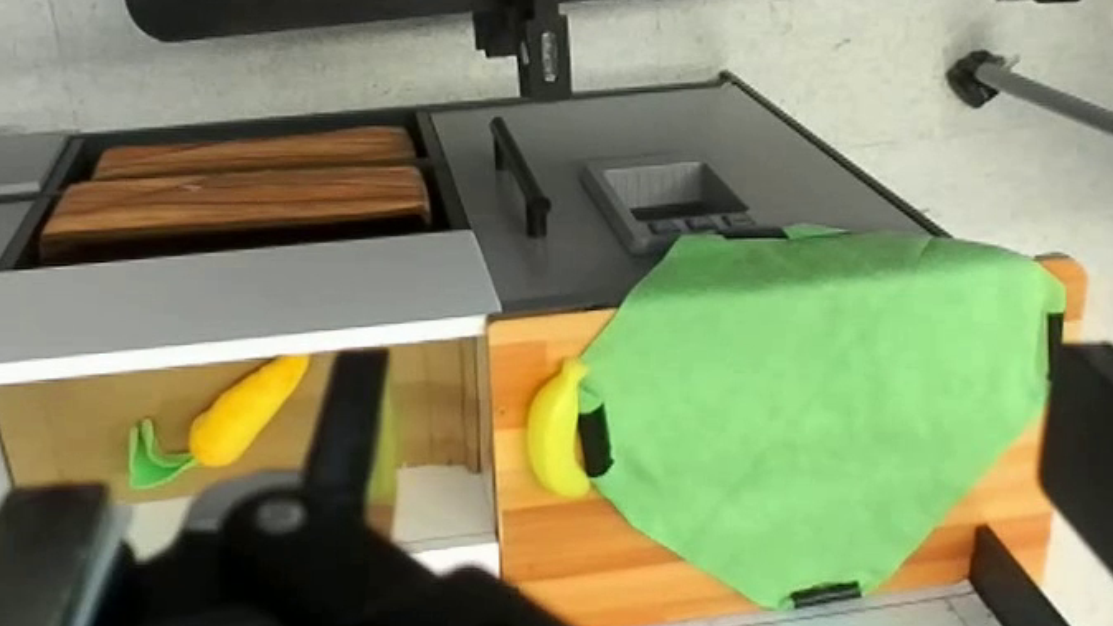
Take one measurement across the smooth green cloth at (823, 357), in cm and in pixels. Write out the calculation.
True size ≈ 25.0 cm
Endpoints: (823, 233), (823, 585)
Size in the image = 585 − 233 = 352 px
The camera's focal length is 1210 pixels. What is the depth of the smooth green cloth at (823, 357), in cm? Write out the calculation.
Depth = focal length × true size ÷ size in the image = 1210 × 25.0 ÷ 352 = 85.9 cm
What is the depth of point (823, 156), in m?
1.068
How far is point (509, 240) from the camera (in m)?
0.902
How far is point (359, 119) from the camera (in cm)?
126.8
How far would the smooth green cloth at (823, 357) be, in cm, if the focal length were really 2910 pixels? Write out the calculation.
Depth = focal length × true size ÷ size in the image = 2910 × 25.0 ÷ 352 = 206.7 cm
